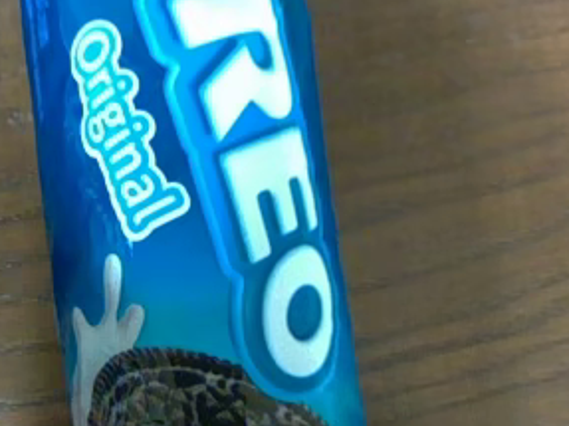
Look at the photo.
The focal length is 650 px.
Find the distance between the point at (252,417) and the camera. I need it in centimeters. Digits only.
7.8
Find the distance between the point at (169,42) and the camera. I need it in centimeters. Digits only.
8.8
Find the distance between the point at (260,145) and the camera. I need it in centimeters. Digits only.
8.8
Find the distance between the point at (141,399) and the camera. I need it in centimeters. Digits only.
7.9
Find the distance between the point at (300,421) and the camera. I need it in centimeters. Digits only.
8.0
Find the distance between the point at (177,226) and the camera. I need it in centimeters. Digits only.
8.2
